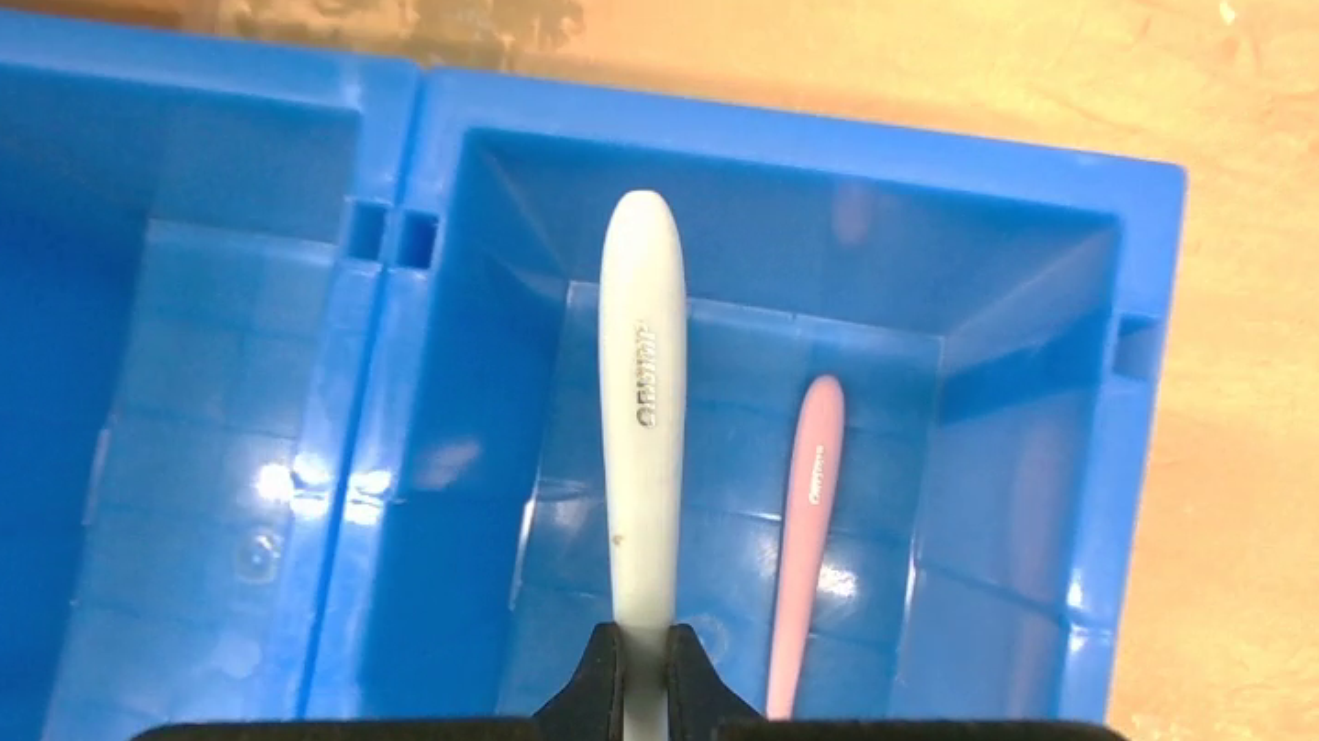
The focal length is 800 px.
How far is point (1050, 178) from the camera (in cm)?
15.4
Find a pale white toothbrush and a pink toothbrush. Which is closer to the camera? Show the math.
Pale white toothbrush: at (639, 272), depth: about 13.1 cm
Pink toothbrush: at (817, 437), depth: about 25.1 cm
Comparison: 13.1 < 25.1
Closer to the camera: pale white toothbrush
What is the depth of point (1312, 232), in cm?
25.7
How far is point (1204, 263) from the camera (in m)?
0.258
